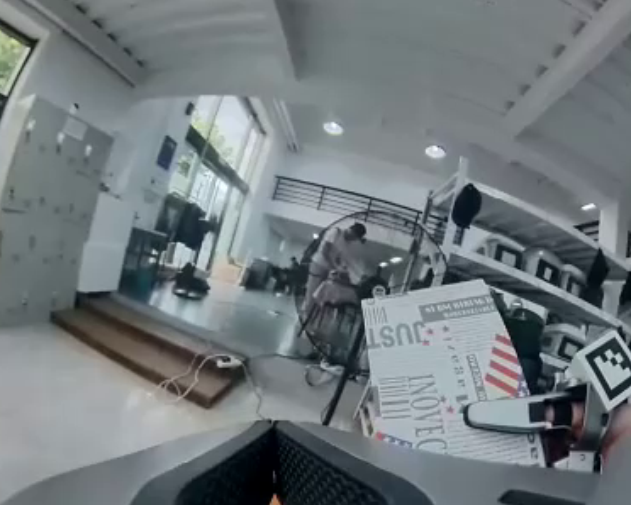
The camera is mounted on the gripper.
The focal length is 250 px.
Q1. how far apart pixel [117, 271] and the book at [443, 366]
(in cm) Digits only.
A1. 314.6

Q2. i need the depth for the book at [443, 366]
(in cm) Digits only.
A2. 25.6

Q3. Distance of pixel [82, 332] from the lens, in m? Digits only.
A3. 1.527

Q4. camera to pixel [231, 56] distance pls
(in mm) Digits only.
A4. 2215

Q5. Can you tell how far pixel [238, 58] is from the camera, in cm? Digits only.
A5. 223.3

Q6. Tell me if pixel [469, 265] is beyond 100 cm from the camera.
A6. yes

